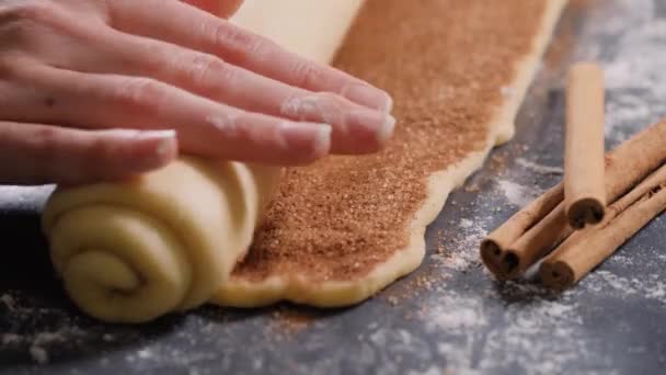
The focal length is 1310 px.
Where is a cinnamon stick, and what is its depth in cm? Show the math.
Pixel: (584, 146)
Edge pixels: (582, 227), (584, 63)
Apparent span = sqrt((584 - 582)**2 + (227 - 63)**2) = 164 px
Real span ~ 5.0 cm
Distance = focal length * real span / apparent span = 1310 * 5.0 / 164 = 39.9 cm
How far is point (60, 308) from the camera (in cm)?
36.5
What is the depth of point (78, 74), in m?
0.358
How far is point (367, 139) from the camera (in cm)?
36.2
